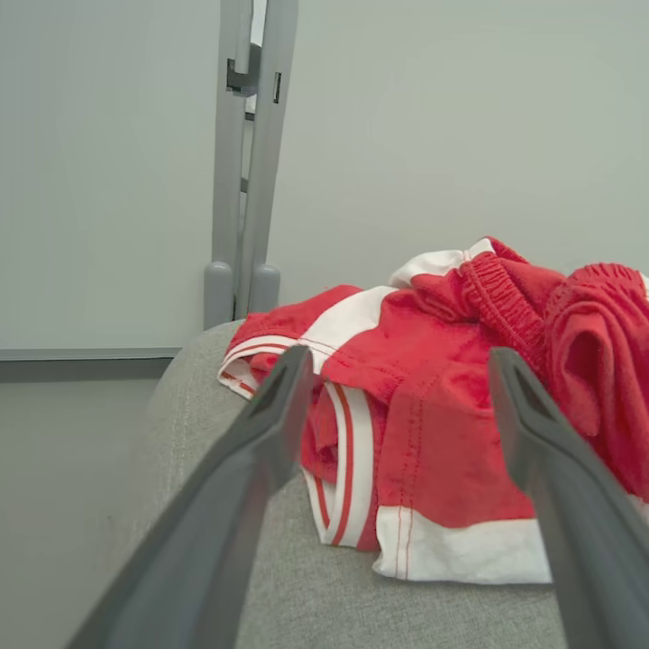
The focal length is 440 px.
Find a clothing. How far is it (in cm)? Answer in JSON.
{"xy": [415, 497], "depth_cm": 20.1}
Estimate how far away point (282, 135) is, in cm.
57.5
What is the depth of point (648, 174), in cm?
80.5
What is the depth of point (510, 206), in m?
0.750
